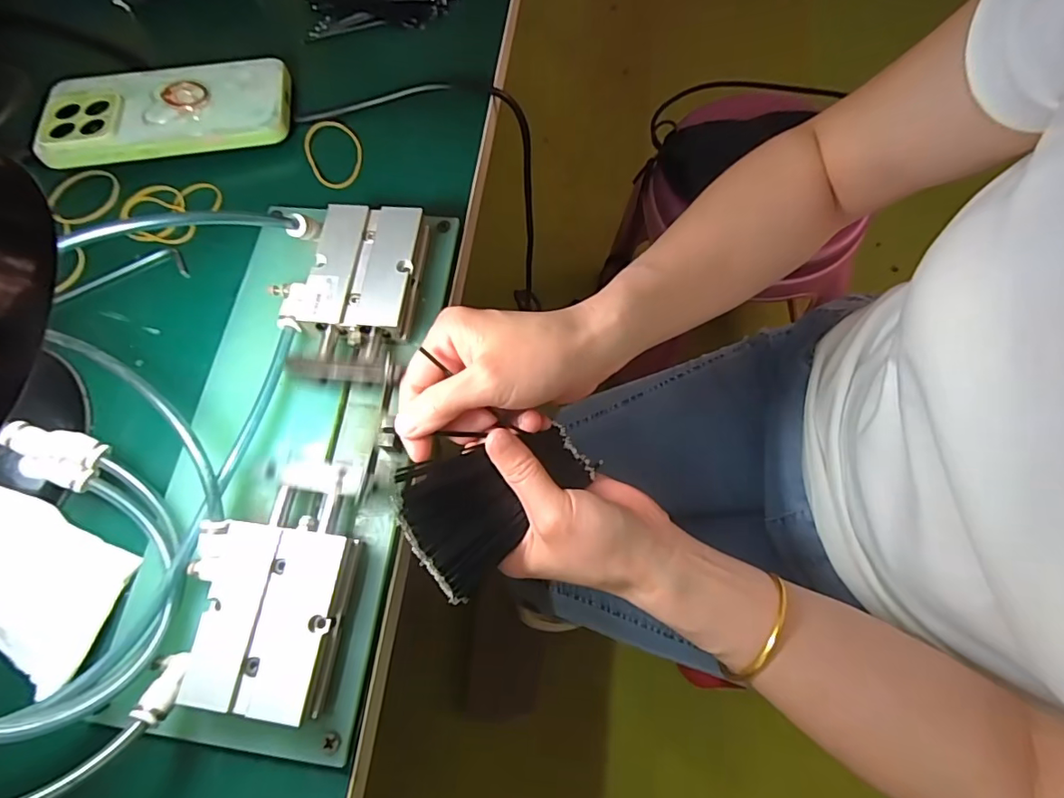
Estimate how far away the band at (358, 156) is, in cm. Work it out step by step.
Edge pixels: (333, 120), (333, 190)
True span parallel to the image plane ≈ 4.6 cm
Span in pixels = 190 − 120 = 70 px
Focal length ≈ 520 px
Depth = focal length × true span / span in pixels = 520 × 4.6 / 70 = 34.2 cm
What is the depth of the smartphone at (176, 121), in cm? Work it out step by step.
Edge pixels: (36, 127), (291, 97)
True span parallel to the image plane ≈ 16.9 cm
Span in pixels = √((291 − 36)² + (127 − 97)²) = 257 px
Depth = focal length × true span / span in pixels = 520 × 16.9 / 257 = 34.2 cm
